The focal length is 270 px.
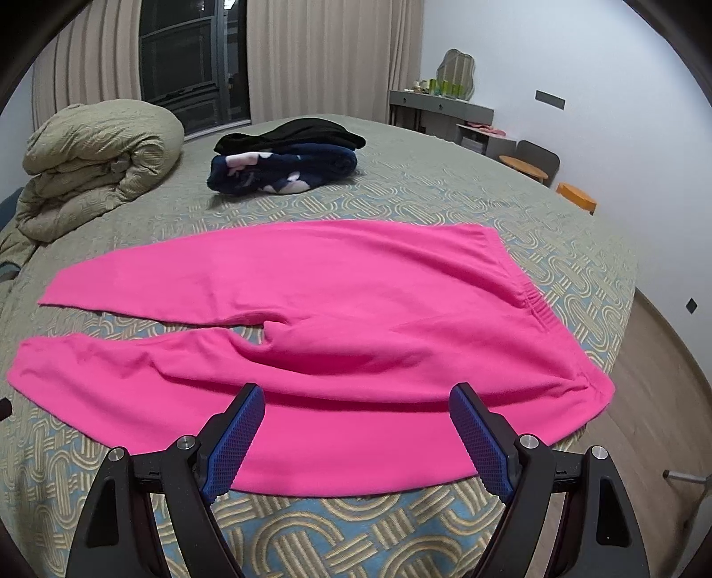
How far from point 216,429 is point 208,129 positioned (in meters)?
2.488

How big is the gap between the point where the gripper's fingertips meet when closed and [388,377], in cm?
6.9

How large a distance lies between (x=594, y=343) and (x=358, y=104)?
2.701 meters

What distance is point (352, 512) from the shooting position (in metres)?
0.142

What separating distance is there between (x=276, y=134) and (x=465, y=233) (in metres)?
0.389

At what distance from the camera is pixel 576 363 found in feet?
0.666

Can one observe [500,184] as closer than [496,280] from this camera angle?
No

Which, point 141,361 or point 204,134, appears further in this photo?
point 204,134

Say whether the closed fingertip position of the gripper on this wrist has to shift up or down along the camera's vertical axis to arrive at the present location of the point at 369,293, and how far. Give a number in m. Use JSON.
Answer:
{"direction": "up", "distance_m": 0.054}

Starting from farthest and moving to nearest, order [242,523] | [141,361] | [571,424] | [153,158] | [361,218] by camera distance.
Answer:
[153,158] > [361,218] > [141,361] > [571,424] > [242,523]

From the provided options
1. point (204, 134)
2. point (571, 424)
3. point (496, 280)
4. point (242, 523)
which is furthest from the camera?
point (204, 134)

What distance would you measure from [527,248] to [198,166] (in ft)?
2.950

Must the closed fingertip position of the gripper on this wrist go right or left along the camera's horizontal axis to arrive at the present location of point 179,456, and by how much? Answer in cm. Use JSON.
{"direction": "left", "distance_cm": 5.5}

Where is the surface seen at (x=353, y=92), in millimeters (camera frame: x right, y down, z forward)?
(-49, -2002, 1941)

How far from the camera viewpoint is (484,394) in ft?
0.578

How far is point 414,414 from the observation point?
18.4cm

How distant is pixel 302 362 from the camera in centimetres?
19.8

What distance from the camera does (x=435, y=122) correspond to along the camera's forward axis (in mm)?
2160

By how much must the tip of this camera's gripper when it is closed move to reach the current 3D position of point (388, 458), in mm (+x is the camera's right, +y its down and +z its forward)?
(19, 62, 35)

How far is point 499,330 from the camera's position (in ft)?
0.739

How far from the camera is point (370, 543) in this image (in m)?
0.127

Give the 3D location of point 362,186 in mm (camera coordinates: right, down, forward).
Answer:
(7, -235, 481)

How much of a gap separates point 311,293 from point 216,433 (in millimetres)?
206

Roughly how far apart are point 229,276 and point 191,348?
105 millimetres

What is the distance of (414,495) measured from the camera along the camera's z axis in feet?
0.492

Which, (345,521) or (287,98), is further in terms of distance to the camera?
(287,98)

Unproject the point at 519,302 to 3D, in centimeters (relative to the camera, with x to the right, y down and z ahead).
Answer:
(16.9, -1.0, 25.3)
